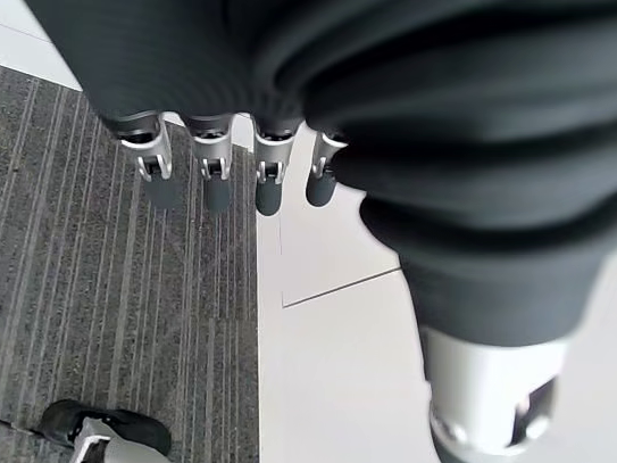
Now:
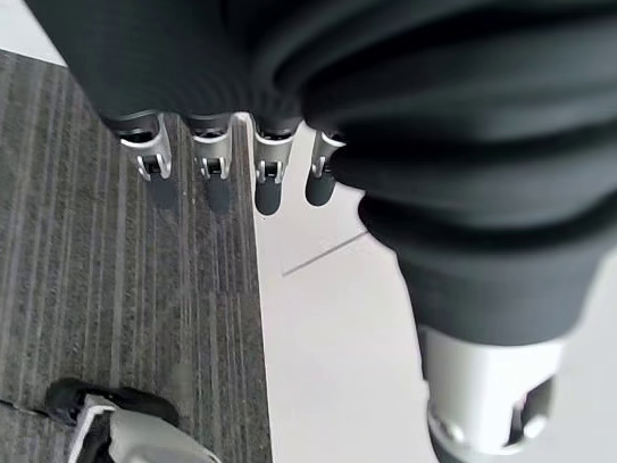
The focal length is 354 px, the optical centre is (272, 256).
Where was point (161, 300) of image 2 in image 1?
[163, 325]
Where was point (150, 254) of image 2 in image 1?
[155, 279]
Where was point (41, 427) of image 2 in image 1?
[37, 447]
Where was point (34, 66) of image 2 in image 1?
[57, 92]
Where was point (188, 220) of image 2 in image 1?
[193, 247]
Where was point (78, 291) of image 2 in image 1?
[83, 313]
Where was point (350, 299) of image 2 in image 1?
[346, 336]
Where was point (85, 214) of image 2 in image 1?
[95, 237]
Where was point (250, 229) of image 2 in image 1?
[253, 258]
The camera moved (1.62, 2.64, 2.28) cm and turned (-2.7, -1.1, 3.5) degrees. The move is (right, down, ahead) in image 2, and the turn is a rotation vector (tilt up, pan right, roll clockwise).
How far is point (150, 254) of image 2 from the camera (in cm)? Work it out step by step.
Match in image 1: (155, 279)
Lens distortion: small
Corrected for the turn = (155, 279) rotated by (2.7, 1.1, -3.5) degrees = (164, 269)
Parallax in y = 269 − 254 = 15 px
Pixels from centre = 269 − 256 = 13 px
Depth = (focal length × move down − pixels from centre × move ahead) ÷ parallax = (354 × 2.64 − 13 × 2.28) ÷ 15 = (934.56 − 29.64) ÷ 15 = 904.92 ÷ 15 = 60.3 cm
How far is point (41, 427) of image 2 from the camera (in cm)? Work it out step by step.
Match in image 1: (37, 447)
Lens distortion: small
Corrected for the turn = (37, 447) rotated by (2.7, 1.1, -3.5) degrees = (63, 437)
Parallax in x = 63 − 41 = 22 px
Pixels from centre = 63 − 272 = -209 px
Depth = (focal length × move right − pixels from centre × move ahead) ÷ parallax = (354 × 1.62 − (-209) × 2.28) ÷ 22 = (573.48 − (-476.52)) ÷ 22 = 1050 ÷ 22 = 47.7 cm
